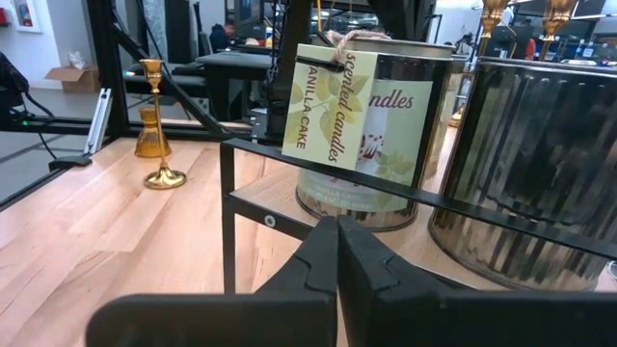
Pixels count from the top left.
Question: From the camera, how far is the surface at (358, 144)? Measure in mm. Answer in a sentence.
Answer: By my estimate, the surface at (358, 144) is 134 mm from the camera.

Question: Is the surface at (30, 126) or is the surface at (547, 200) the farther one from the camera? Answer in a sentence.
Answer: Between the surface at (30, 126) and the surface at (547, 200), the object deeper in the scene is the surface at (30, 126).

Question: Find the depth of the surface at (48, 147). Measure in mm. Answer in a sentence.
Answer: Along the camera's viewing axis, the surface at (48, 147) is 605 mm out.

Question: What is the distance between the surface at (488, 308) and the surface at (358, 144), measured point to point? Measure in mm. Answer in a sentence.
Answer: The surface at (488, 308) and the surface at (358, 144) are 104 mm apart.

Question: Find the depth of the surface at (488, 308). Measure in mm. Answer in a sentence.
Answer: The distance from the camera to the surface at (488, 308) is 35 mm.

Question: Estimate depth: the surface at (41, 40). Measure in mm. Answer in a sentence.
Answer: The distance from the camera to the surface at (41, 40) is 3933 mm.

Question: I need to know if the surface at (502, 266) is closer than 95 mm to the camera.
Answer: No

